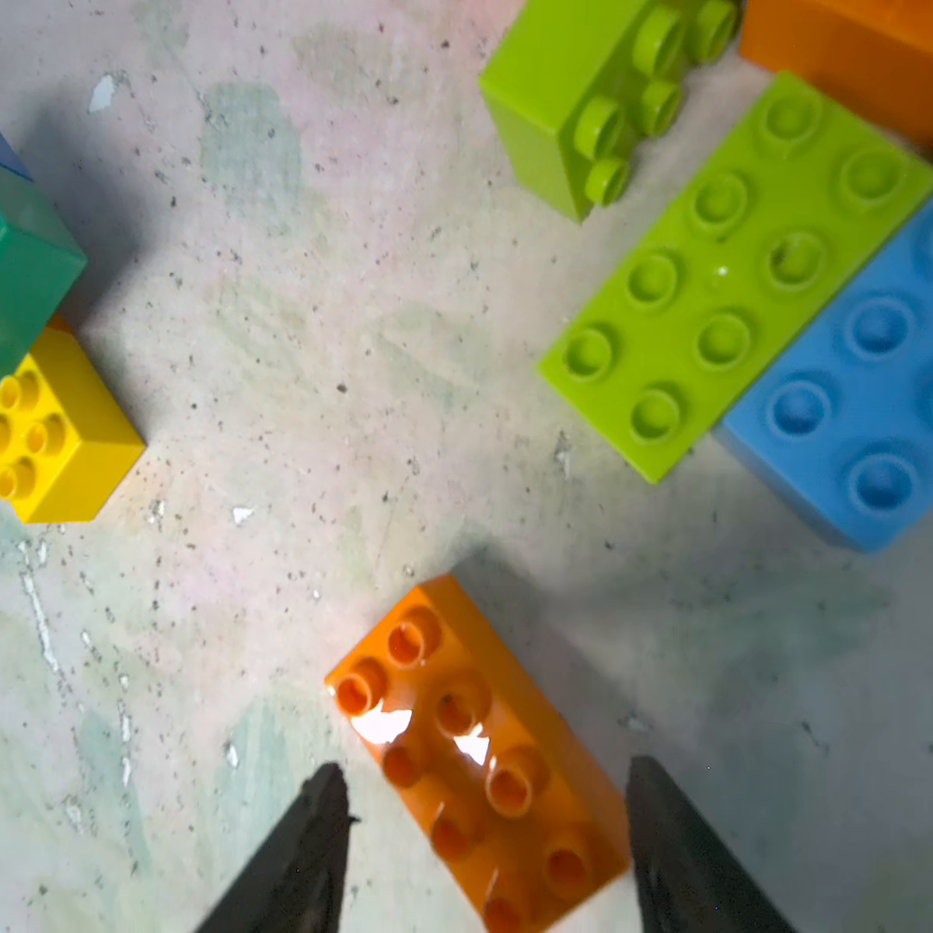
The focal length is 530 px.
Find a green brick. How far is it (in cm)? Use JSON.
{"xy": [806, 189], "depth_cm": 8.8}
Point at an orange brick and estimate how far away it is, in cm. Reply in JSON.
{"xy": [511, 798], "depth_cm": 10.3}
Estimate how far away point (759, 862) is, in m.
0.11
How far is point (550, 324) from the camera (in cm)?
12.4
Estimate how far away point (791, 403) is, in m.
0.09
